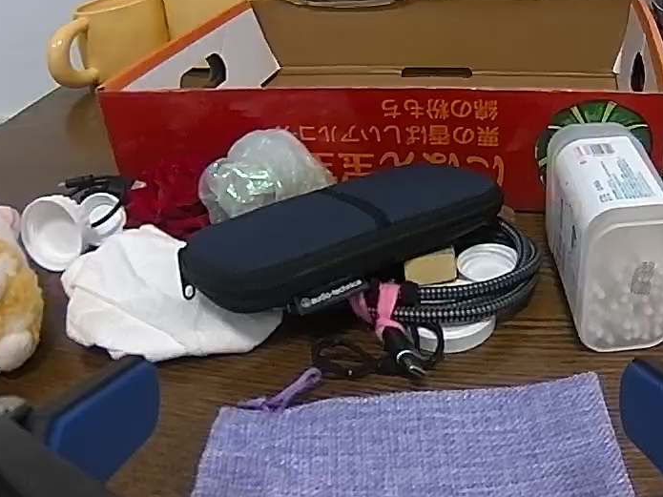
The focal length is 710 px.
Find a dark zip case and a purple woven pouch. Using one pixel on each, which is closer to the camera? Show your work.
Dark zip case: pixel (344, 234), depth ≈ 28.3 cm
Purple woven pouch: pixel (409, 459), depth ≈ 23.1 cm
Comparison: 23.1 < 28.3
Closer: purple woven pouch
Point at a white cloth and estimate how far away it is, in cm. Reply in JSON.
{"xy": [148, 302], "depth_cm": 30.7}
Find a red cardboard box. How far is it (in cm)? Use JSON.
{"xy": [391, 125], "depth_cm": 36.7}
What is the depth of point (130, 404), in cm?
11.8
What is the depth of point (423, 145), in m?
0.369
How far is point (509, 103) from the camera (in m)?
0.345
